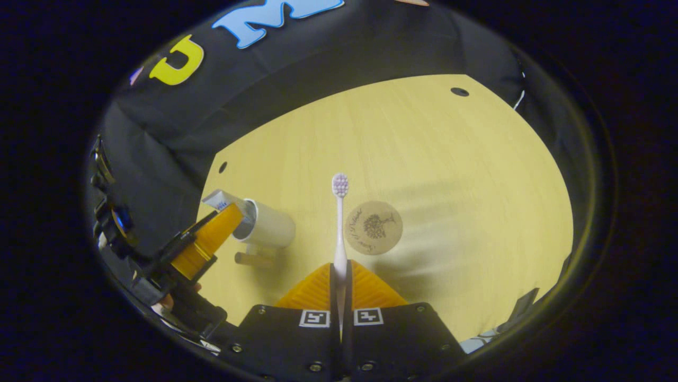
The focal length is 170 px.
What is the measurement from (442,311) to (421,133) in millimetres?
363

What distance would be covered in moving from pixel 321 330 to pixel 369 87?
0.634 metres

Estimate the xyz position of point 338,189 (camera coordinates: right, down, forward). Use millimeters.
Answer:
(4, -19, 158)

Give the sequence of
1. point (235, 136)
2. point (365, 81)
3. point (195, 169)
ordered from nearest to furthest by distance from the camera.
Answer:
point (365, 81)
point (235, 136)
point (195, 169)

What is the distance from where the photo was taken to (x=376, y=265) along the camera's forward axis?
9.90 inches

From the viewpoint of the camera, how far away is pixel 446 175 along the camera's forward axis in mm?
247

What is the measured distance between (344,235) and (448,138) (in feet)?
0.963

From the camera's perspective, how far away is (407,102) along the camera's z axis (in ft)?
1.117

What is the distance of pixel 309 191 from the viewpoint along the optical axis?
36.5cm

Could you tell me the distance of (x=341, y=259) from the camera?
14.7 cm

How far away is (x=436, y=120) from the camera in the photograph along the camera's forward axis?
0.288m

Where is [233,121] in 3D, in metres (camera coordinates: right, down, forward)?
(-0.418, -0.405, 0.558)

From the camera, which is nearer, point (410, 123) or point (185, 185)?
point (410, 123)

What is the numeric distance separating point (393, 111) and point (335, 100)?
0.734ft

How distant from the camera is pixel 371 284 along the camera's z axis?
0.109 metres

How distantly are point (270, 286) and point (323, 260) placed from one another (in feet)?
0.465

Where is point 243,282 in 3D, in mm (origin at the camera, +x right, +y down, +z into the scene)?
(-222, 208, 348)

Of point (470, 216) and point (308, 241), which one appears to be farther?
point (308, 241)

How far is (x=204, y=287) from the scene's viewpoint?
1.397 feet

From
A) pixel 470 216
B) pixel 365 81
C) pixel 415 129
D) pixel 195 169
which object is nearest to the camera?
pixel 470 216

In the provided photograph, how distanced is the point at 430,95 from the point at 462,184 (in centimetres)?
30.3

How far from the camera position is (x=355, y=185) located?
0.320 metres
